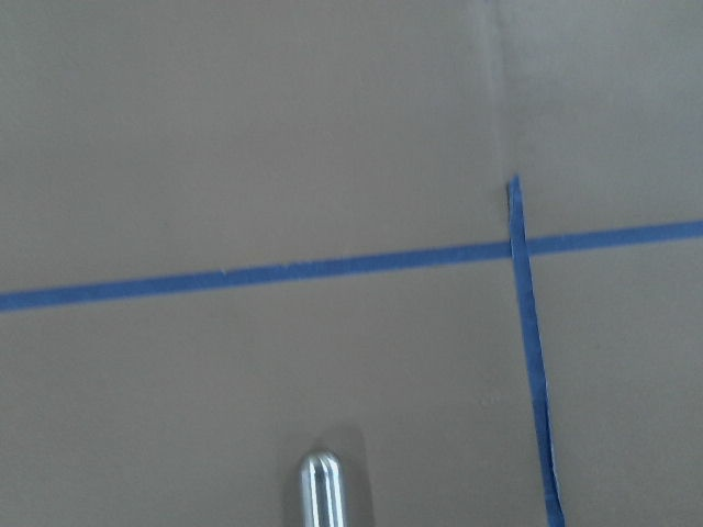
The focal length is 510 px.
<question>Need depth of the spot at (289, 21) from the camera.</question>
<answer>approx. 294 mm</answer>
<question>Depth estimate for the spot at (14, 417), please.</question>
<answer>approx. 271 mm</answer>
<question>If I'm looking through this camera, how far away is the spot at (101, 189)?</question>
<answer>approx. 282 mm</answer>
